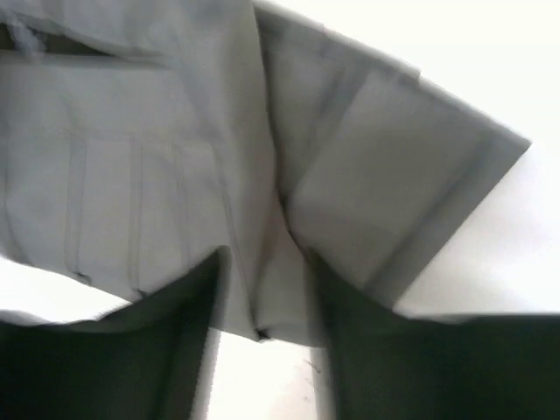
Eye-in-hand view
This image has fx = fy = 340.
Between the spot at pixel 114,54 and the spot at pixel 493,14, which is further from where the shot was taken?
The spot at pixel 114,54, by depth.

Between the spot at pixel 202,34 and the clothing seen at 157,175, which is further from where the shot was taken?
The clothing seen at 157,175, by depth.

camera to the spot at pixel 183,198 distance pls
22.5 centimetres from the camera.

How far is the spot at pixel 139,114 from me, looking through this camera?
The spot at pixel 139,114 sits about 21.2 centimetres away.

How long would a straight line from the spot at pixel 143,63 to the clothing seen at 157,175 be?
About 6.8 centimetres apart.

If I'm looking through this camera, how far away is the spot at pixel 143,63?
The camera is 19.7 centimetres from the spot at pixel 143,63.

Distance between the spot at pixel 139,114 and the spot at pixel 114,54 please
About 3.5 centimetres, straight-line.

Estimate depth: the spot at pixel 242,247.
About 22.2 centimetres.

